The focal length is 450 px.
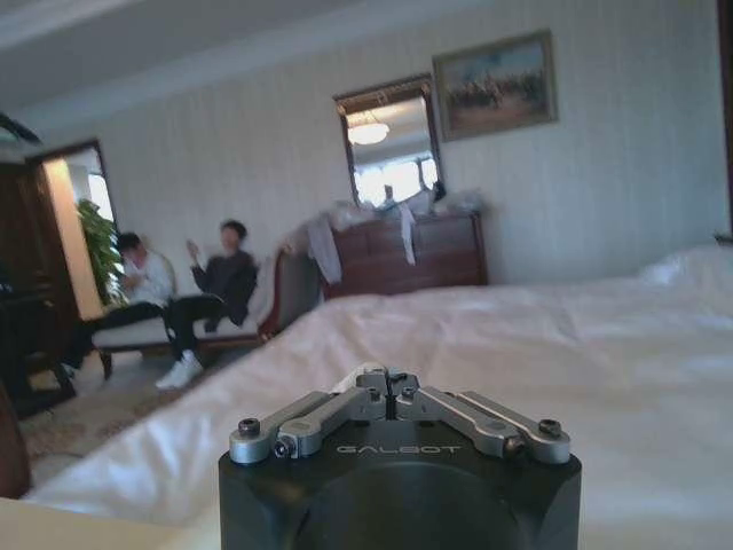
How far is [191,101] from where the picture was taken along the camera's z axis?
386.5 cm

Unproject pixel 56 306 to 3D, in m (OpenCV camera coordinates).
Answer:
(-3.081, 0.287, 4.509)

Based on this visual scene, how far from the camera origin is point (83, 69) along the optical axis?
359.5cm

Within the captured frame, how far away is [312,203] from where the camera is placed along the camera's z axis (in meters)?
3.710

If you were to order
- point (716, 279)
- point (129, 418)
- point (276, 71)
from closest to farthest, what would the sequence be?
point (716, 279) < point (129, 418) < point (276, 71)

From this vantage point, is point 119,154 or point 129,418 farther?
point 119,154

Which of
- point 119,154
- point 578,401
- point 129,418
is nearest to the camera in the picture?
point 578,401

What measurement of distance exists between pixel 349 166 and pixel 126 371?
2508mm

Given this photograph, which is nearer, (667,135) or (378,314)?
(378,314)

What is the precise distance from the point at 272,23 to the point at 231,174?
4.045 ft

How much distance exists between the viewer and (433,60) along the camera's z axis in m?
3.282

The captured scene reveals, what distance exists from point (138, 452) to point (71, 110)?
4695 mm

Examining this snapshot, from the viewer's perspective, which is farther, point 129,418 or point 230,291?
point 230,291

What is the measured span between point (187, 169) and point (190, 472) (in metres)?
3.846

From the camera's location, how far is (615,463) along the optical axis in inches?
17.92

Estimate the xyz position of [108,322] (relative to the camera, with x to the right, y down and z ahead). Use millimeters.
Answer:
(-2064, 363, 3646)

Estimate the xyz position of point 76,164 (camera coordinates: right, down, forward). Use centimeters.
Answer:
(-283.2, -113.5, 442.8)

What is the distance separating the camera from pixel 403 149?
11.187 feet

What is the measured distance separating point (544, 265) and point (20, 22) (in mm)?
3977

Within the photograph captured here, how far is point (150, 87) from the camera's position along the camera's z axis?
3.952 meters

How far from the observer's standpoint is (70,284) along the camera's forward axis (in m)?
4.625

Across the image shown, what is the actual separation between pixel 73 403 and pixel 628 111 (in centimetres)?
430.9

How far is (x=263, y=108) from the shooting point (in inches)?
145.51
